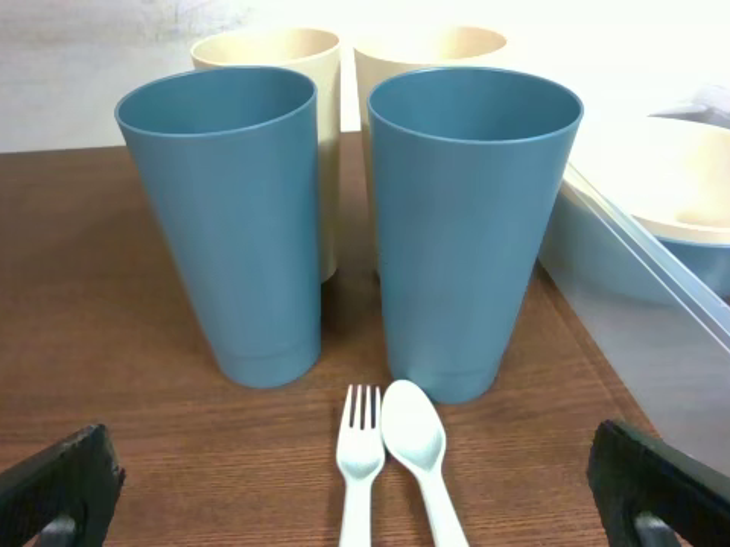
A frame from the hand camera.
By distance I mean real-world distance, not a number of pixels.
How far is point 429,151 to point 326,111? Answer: 123 millimetres.
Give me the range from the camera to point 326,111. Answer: 287 millimetres.
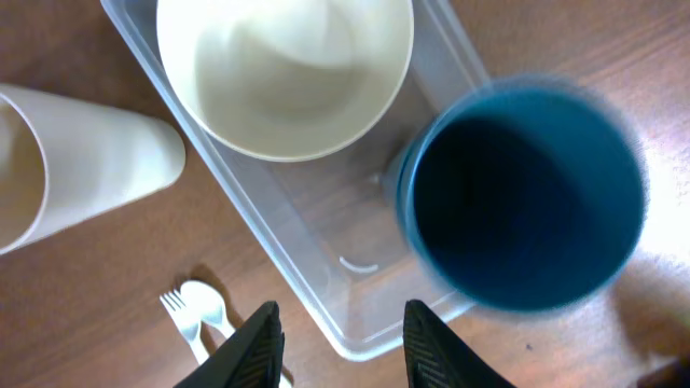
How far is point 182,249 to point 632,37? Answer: 466 millimetres.
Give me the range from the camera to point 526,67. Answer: 316 millimetres.
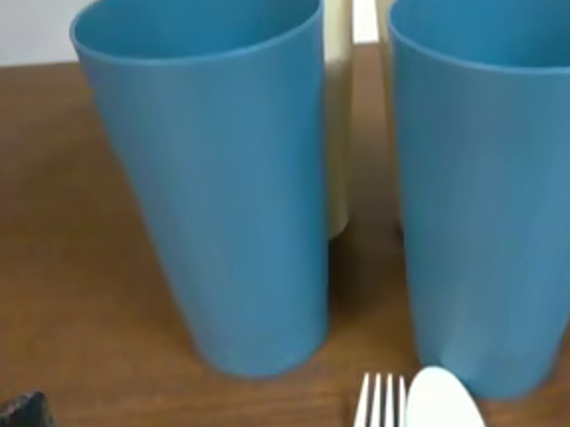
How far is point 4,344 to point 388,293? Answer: 200 millimetres.
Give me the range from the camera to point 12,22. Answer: 618 millimetres.
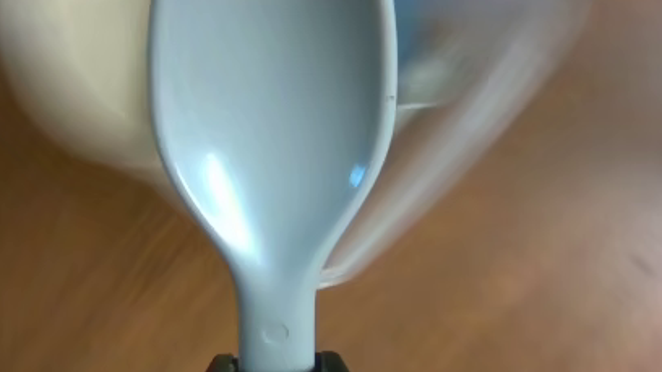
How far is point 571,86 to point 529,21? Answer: 48 millimetres.
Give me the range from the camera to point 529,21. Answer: 344 millimetres.
